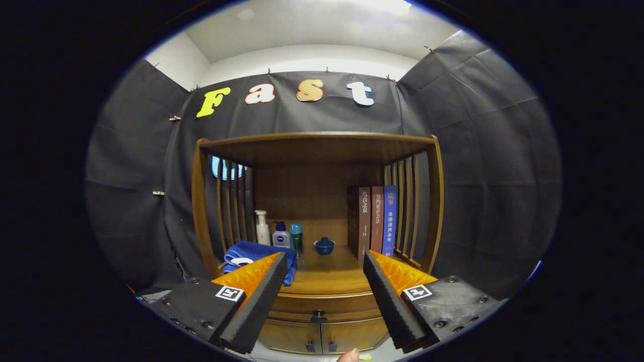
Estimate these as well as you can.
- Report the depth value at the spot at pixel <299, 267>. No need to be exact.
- Approx. 424 mm
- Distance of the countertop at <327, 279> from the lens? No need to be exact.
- Approx. 355 mm
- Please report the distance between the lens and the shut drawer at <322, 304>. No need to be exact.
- Approx. 272 mm
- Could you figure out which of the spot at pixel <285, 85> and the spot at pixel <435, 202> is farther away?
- The spot at pixel <285, 85>
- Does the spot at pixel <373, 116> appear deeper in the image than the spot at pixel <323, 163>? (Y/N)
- Y
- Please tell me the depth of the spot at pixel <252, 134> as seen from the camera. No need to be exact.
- Approx. 947 mm
